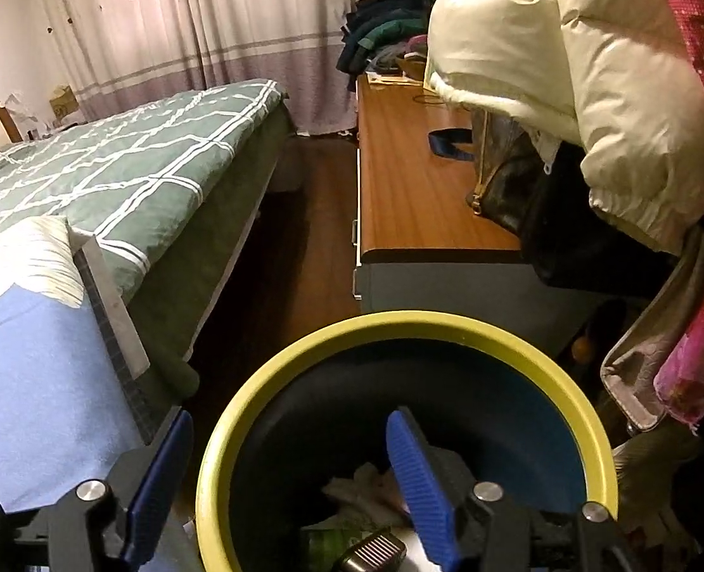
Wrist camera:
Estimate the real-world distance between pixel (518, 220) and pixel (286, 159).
226.5 centimeters
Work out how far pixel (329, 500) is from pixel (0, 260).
38.6 centimeters
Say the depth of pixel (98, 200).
80.2 centimeters
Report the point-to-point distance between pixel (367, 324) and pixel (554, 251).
21.9 centimeters
